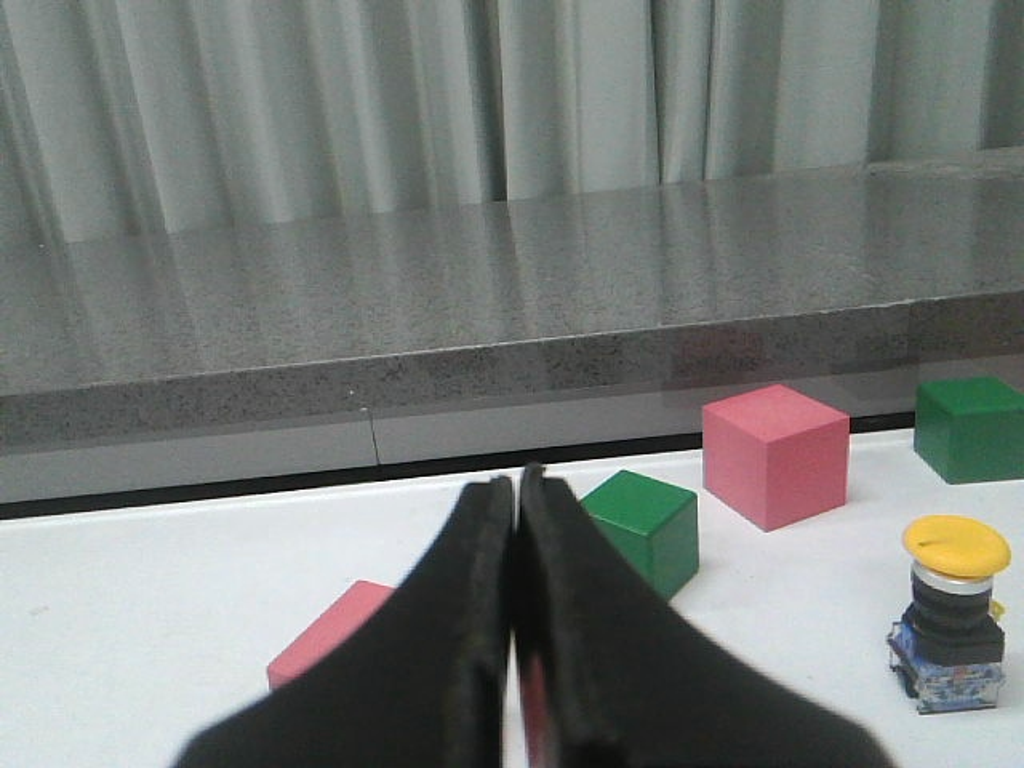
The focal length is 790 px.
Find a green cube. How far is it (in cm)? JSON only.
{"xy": [645, 516], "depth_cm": 40.5}
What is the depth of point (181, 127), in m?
1.072
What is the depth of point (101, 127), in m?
1.076
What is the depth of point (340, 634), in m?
0.328
